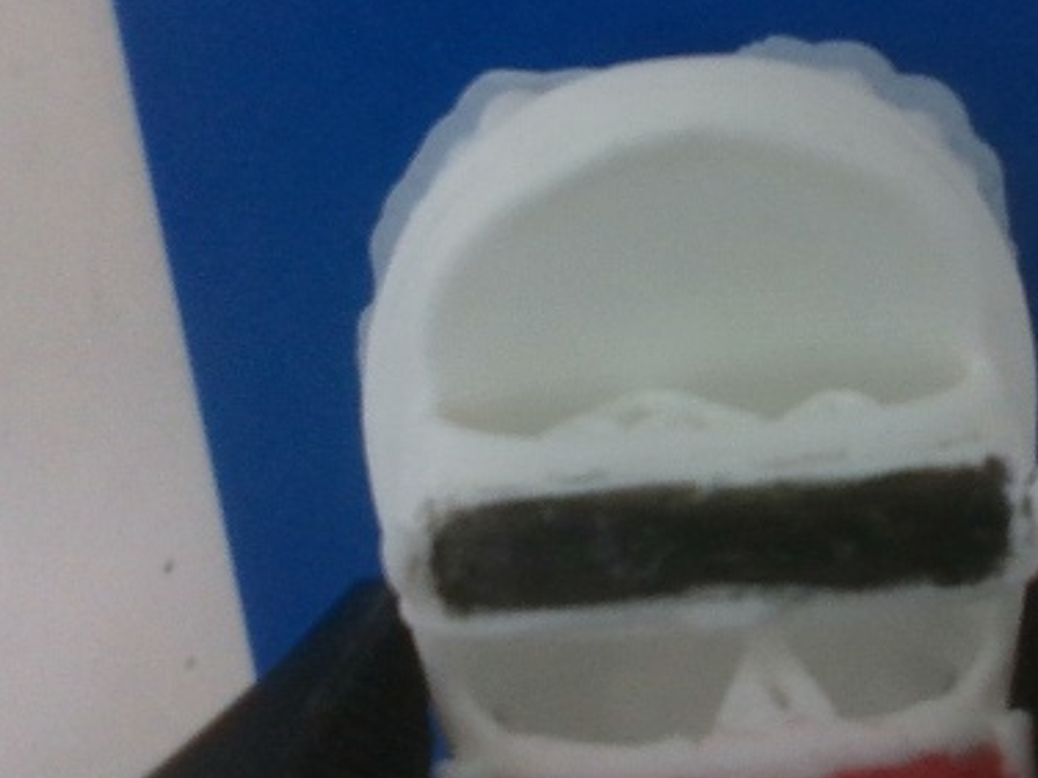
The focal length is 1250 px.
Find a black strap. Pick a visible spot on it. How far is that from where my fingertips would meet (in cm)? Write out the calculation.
Where the fingertips would meet: pixel (740, 654), depth: about 11.9 cm
Black strap: pixel (716, 536), depth: about 9.1 cm
Forward = object depth - fingertip depth = 9.1 - 11.9 = -2.8 cm
Right of the fingertips: about -0.3 cm
Down from the fingertips: about -1.5 cm
Distance = sqrt(forward^2 + right^2 + down^2) = sqrt((-2.8)^2 + (-0.3)^2 + (-1.5)^2) = 3.2 cm
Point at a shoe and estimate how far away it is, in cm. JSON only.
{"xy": [702, 429], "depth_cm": 9.4}
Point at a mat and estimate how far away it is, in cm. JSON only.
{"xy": [247, 180], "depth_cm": 11.5}
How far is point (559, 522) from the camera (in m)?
0.09
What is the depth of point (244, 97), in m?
0.11
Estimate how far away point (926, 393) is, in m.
0.10
